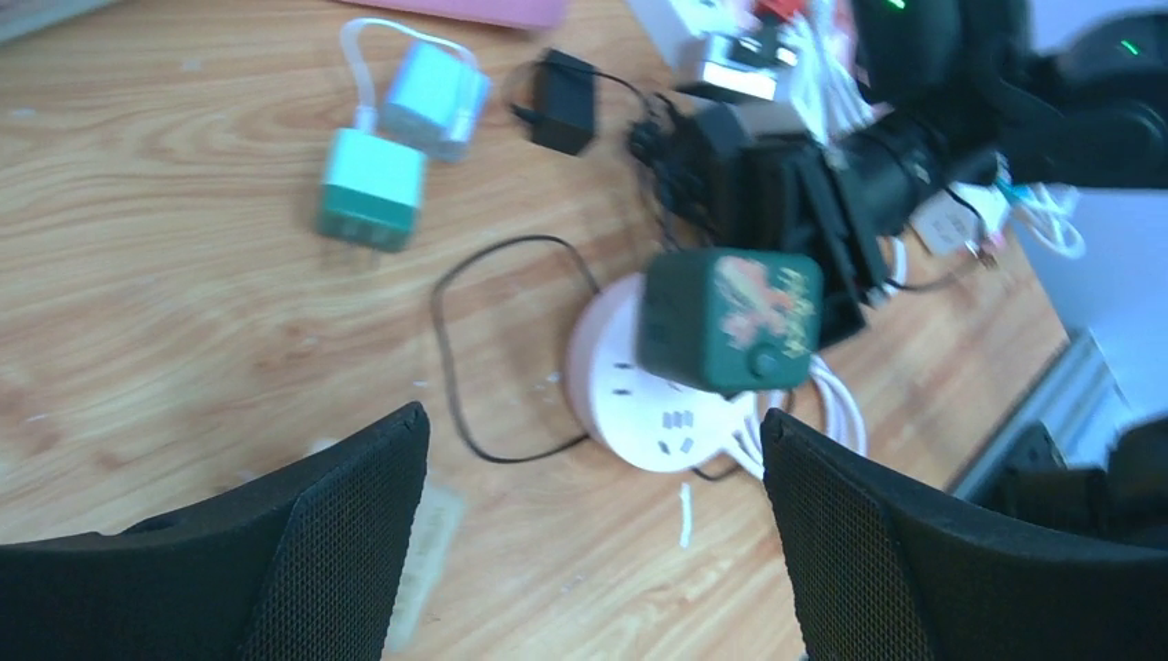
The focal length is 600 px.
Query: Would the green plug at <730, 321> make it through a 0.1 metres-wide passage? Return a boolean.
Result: True
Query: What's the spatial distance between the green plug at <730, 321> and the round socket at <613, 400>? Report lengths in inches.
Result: Looks like 3 inches.
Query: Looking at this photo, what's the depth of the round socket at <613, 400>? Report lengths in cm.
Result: Roughly 28 centimetres.
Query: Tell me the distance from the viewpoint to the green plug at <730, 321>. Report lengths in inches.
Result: Close to 9 inches.
